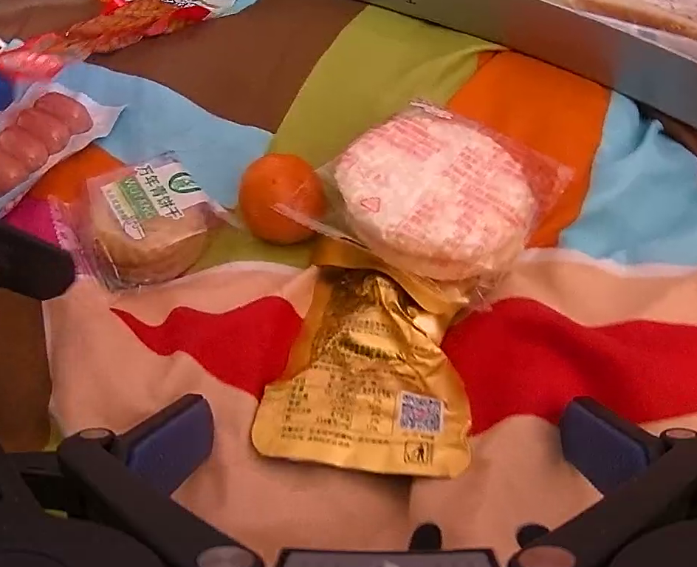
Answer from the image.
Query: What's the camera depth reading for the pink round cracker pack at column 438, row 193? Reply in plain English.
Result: Maybe 192 mm.
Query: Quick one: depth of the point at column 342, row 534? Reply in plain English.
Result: 136 mm, roughly.
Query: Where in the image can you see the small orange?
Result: column 280, row 198
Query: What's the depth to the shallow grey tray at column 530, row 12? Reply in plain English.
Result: The camera is 233 mm from the shallow grey tray at column 530, row 12.
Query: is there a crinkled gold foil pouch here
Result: Yes.
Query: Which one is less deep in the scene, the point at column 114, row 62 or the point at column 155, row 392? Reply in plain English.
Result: Looks like the point at column 155, row 392.
